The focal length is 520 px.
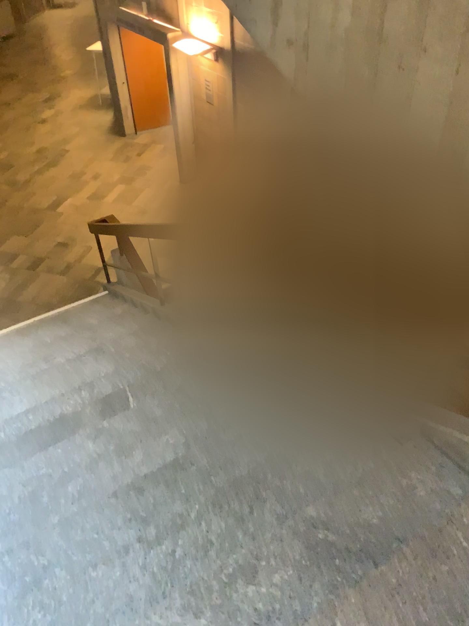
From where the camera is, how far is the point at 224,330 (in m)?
3.68

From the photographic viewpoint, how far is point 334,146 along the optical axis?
7.00 ft

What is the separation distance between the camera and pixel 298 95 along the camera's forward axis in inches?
86.6

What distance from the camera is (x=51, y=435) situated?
2965 mm

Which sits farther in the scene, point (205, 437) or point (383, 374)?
point (205, 437)

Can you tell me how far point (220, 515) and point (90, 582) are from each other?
0.50 meters

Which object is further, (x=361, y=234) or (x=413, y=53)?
(x=361, y=234)

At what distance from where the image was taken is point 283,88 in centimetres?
231

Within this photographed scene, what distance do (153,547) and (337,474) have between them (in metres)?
0.73

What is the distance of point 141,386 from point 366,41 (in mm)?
2314

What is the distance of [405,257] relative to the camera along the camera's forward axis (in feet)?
5.73

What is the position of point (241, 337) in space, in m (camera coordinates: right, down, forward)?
(0.06, 0.21, 3.49)

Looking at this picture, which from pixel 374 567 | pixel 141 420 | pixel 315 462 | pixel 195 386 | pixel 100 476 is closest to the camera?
pixel 374 567

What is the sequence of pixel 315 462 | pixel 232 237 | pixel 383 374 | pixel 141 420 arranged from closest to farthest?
pixel 315 462 → pixel 383 374 → pixel 232 237 → pixel 141 420

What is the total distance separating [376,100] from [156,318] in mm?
3089

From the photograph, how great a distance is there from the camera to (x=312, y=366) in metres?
2.64

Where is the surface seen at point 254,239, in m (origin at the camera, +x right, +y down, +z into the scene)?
(0.10, -0.32, 2.49)

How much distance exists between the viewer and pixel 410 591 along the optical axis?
4.62 ft

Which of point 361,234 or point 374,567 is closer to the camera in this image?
point 374,567

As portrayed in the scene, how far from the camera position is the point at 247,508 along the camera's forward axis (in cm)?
195

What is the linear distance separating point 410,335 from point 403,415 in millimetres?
349

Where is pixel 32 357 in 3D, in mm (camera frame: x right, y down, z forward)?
(-1764, 443, 4531)

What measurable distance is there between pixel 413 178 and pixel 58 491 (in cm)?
202
